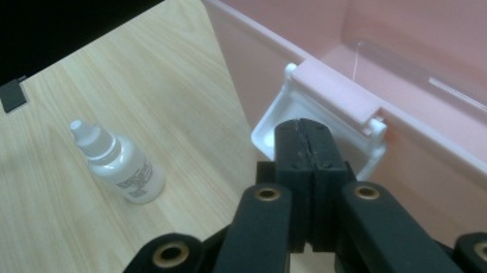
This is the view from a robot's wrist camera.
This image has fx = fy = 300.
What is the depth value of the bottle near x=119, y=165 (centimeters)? 19.0 cm.
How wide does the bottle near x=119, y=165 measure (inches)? 1.1 in.
